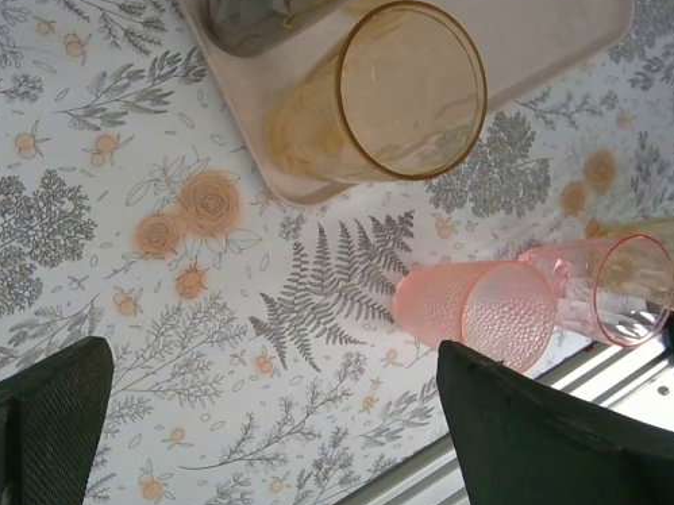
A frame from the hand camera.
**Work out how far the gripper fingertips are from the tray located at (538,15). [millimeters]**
440 mm

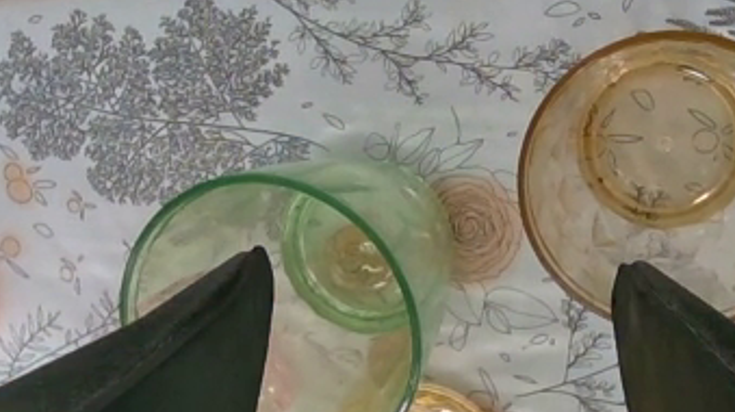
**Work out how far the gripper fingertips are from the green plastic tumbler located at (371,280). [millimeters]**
163 mm

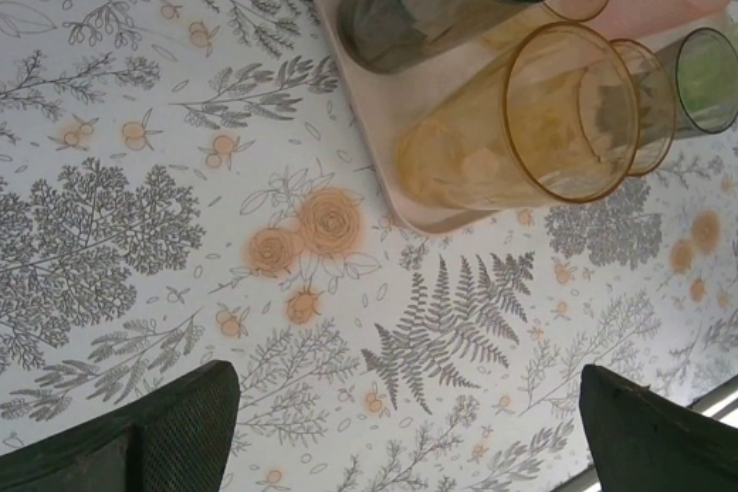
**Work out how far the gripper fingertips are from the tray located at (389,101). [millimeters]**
263 mm

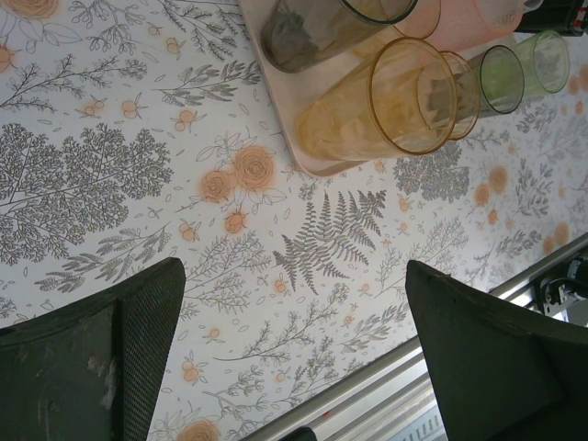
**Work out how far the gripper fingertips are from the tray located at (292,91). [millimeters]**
261 mm

